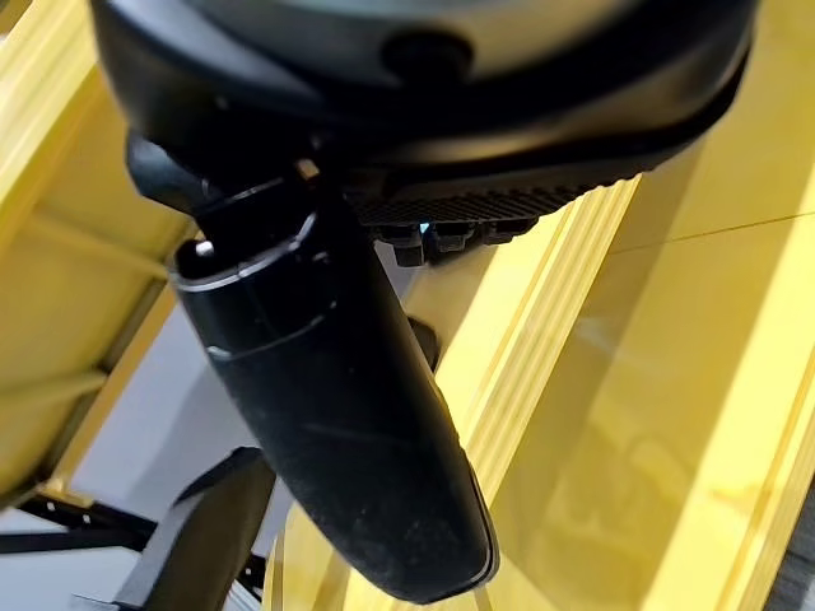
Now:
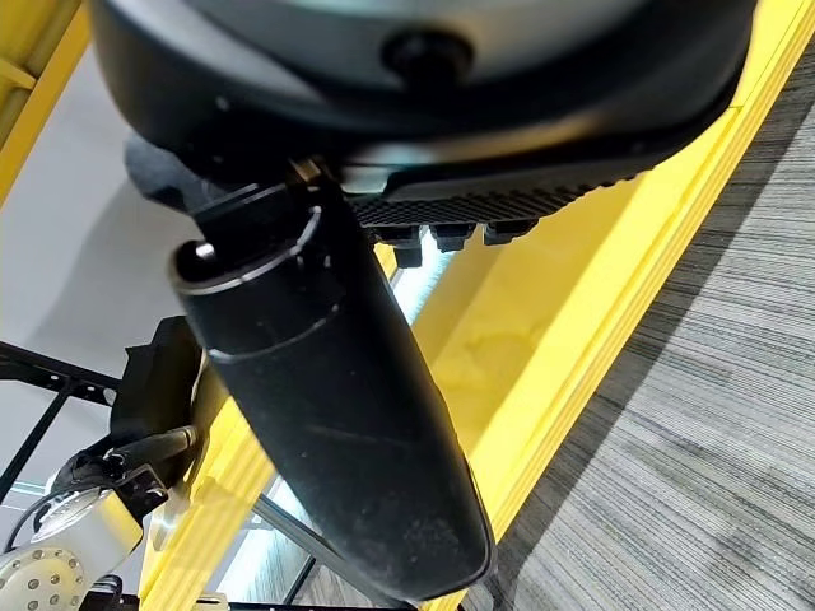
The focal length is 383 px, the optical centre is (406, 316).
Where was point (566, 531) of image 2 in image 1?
out of view
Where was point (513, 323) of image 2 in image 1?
[666, 459]
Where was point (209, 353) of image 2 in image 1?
on the gripper
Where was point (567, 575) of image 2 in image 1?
out of view
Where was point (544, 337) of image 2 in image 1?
[717, 478]
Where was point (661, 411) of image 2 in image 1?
out of view
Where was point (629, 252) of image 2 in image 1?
[804, 364]
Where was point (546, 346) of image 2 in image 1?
[725, 490]
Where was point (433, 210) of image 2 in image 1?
on the gripper
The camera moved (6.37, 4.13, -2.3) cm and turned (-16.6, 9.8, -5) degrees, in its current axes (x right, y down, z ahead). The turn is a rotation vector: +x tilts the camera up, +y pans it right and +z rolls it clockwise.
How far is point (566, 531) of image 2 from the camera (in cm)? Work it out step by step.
In image 1: out of view, so can't triangulate
Depth by eye: about 61.4 cm
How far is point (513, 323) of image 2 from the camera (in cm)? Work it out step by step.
In image 1: (666, 459)
Lens distortion: small
With the camera's turn undone = (666, 459) rotated by (16.6, -9.8, 5) degrees = (560, 351)
Shift in x = 560 - 513 = 47 px
Pixels from centre = 560 - 406 = 154 px
Depth = (focal length * move right - pixels from centre * move ahead) / shift = (383 * 6.37 - 154 * (-2.3)) / 47 = (2439.71 - (-354.2)) / 47 = 2793.91 / 47 = 59.4 cm
